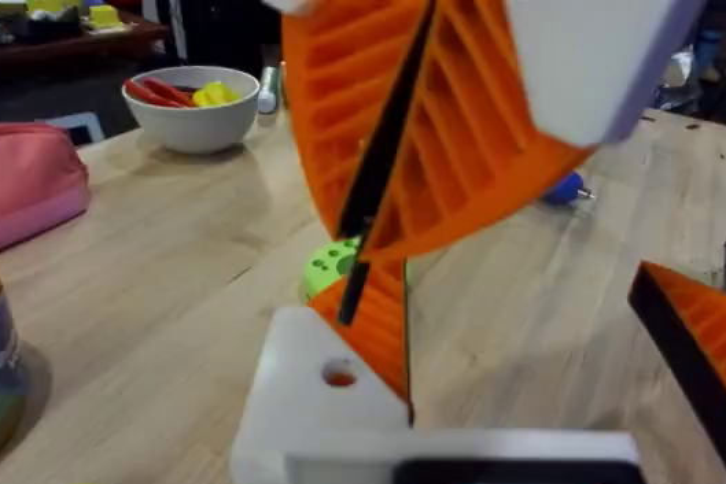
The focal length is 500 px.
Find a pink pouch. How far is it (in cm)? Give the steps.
Location: (28, 172)
Edges: (29, 124), (29, 236)
Size in the image = 236 − 124 = 112 px
True size ≈ 10.5 cm
Depth = focal length × true size / size in the image = 500 × 10.5 / 112 = 46.9 cm
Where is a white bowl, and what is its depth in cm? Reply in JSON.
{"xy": [195, 130], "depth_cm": 55.7}
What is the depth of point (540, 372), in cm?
37.3
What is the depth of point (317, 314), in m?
0.13
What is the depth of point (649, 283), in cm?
15.6
